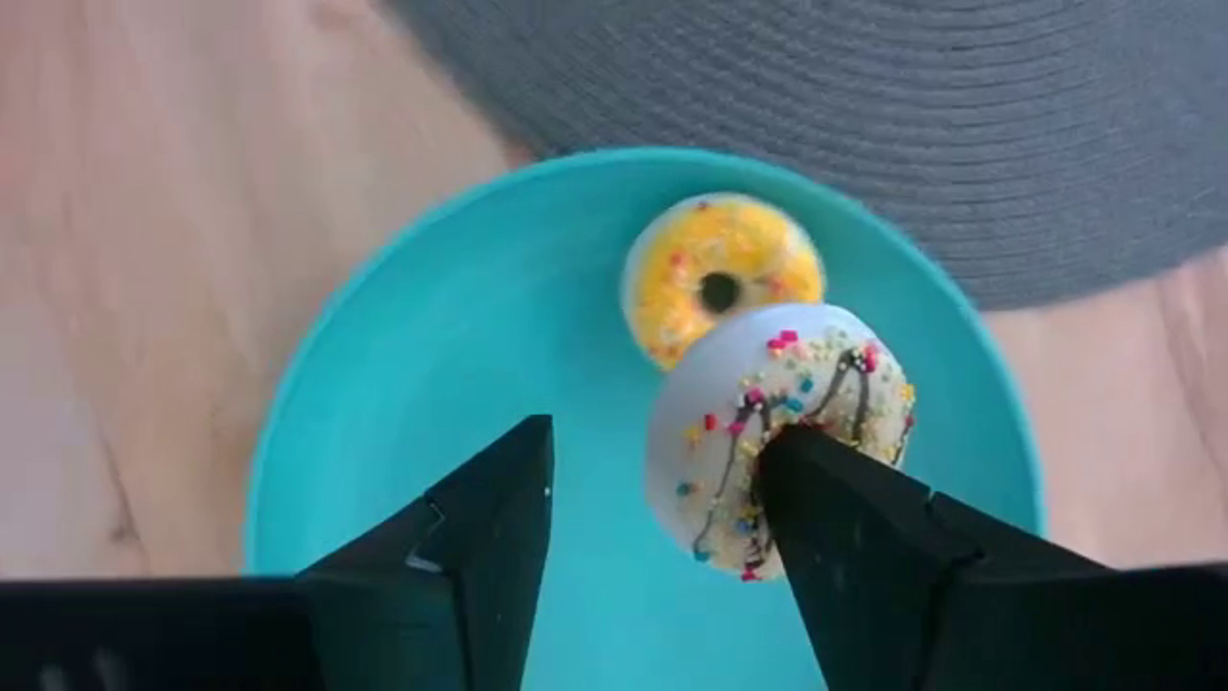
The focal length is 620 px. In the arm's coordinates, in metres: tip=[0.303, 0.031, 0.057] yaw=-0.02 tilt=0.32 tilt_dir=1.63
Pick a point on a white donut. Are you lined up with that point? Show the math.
White donut: at (739, 415)
Going straight down, the gripper lands at: (671, 447)
Gap right in the image ≈ 0.008 m
Gap up in the image ≈ 0.009 m
Image right, in the arm's axes = (cos(yaw), sin(yaw)) = (cos(-0.02), sin(-0.02)) = (1.000, -0.020)
Image up, in the arm's axes = (-sin(yaw), cos(yaw)) = (0.020, 1.000)
Move = gap right × image right + gap up × image up = 0.008 × (1.000, -0.020) + 0.009 × (0.020, 1.000) = (0.008, 0.009) m
Goal = tip + move = (0.303, 0.031) + (0.008, 0.009) = (0.311, 0.040) m
Distance to move = √(0.008² + 0.009²) = 0.012 m
Lined up (within 0.02 m)? 0.012 < 0.02, so yes
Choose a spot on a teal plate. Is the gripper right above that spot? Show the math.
Teal plate: at (442, 365)
Going straight down, the gripper lands at: (671, 447)
Gap right in the image ≈ -0.057 m
Gap up in the image ≈ 0.010 m
Image right, in the arm's axes = (cos(yaw), sin(yaw)) = (cos(-0.02), sin(-0.02)) = (1.000, -0.020)
Image up, in the arm's axes = (-sin(yaw), cos(yaw)) = (0.020, 1.000)
Move = gap right × image right + gap up × image up = -0.057 × (1.000, -0.020) + 0.010 × (0.020, 1.000) = (-0.057, 0.011) m
Goal = tip + move = (0.303, 0.031) + (-0.057, 0.011) = (0.246, 0.042) m
Distance to move = √((-0.057)² + 0.011²) = 0.058 m
Lined up (within 0.02 m)? 0.058 ≥ 0.02, so no
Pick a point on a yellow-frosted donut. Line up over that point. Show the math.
Yellow-frosted donut: at (720, 279)
Going straight down, the gripper lands at: (671, 447)
Gap right in the image ≈ 0.014 m
Gap up in the image ≈ 0.032 m
Image right, in the arm's axes = (cos(yaw), sin(yaw)) = (cos(-0.02), sin(-0.02)) = (1.000, -0.020)
Image up, in the arm's axes = (-sin(yaw), cos(yaw)) = (0.020, 1.000)
Move = gap right × image right + gap up × image up = 0.014 × (1.000, -0.020) + 0.032 × (0.020, 1.000) = (0.015, 0.032) m
Goal = tip + move = (0.303, 0.031) + (0.015, 0.032) = (0.318, 0.063) m
Distance to move = √(0.015² + 0.032²) = 0.035 m
Lined up before moving (within 0.02 m)? 0.035 ≥ 0.02, so no
